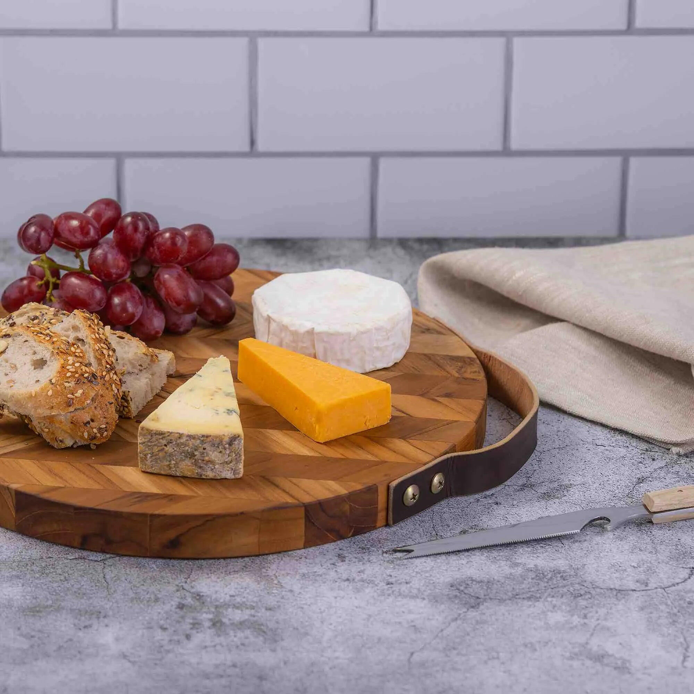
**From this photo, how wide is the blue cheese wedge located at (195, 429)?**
4.8 cm.

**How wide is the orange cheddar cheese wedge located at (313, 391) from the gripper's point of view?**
3.7 cm.

